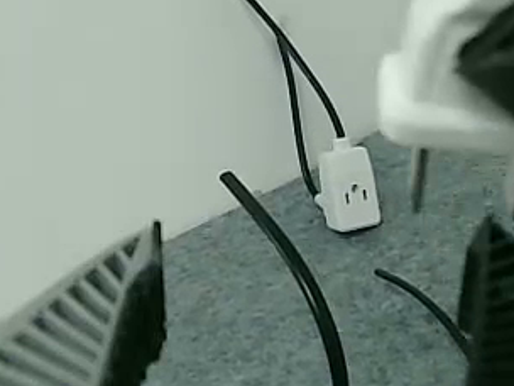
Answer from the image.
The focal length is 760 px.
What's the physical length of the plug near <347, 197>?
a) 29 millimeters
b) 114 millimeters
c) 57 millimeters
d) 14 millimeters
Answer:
c
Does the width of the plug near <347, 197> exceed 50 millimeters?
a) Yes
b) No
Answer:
b
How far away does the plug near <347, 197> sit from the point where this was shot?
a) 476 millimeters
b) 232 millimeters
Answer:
a
